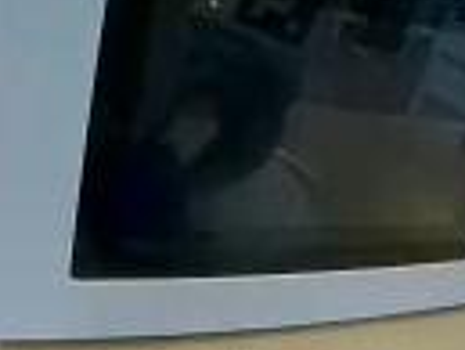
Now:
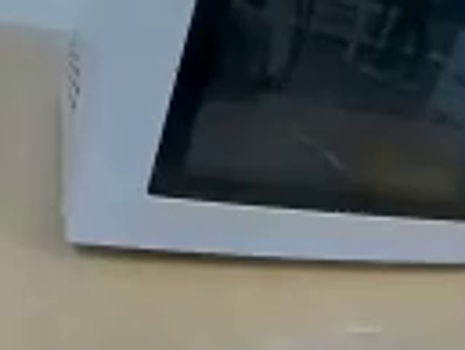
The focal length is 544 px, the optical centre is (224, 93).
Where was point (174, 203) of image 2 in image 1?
[100, 283]
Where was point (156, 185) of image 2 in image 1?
[79, 261]
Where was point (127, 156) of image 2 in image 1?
[43, 233]
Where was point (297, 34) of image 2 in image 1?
[242, 61]
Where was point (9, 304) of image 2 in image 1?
out of view
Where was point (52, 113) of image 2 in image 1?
out of view
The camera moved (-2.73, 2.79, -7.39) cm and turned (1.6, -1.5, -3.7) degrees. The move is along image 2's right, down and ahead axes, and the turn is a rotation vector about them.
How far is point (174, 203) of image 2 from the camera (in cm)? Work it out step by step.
Same point in image 1: (100, 283)
Lens distortion: too large to triangulate
Depth ≈ 33.2 cm
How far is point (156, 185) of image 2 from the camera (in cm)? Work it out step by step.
Same point in image 1: (79, 261)
Lens distortion: too large to triangulate
Depth ≈ 32.4 cm
